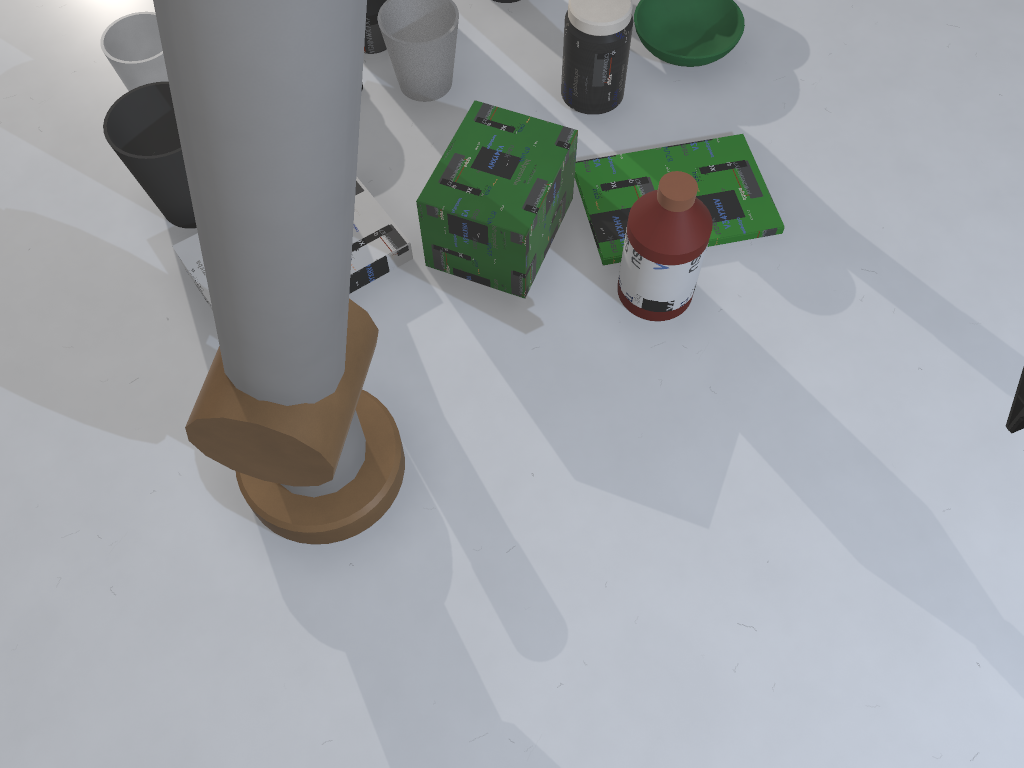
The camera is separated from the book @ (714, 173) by 0.892 meters.
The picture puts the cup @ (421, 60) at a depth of 0.895 meters.
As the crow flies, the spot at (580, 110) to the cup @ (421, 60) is 0.165 meters.
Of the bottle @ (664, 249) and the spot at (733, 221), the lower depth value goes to the bottle @ (664, 249).
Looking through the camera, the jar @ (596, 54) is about 0.868 meters away.
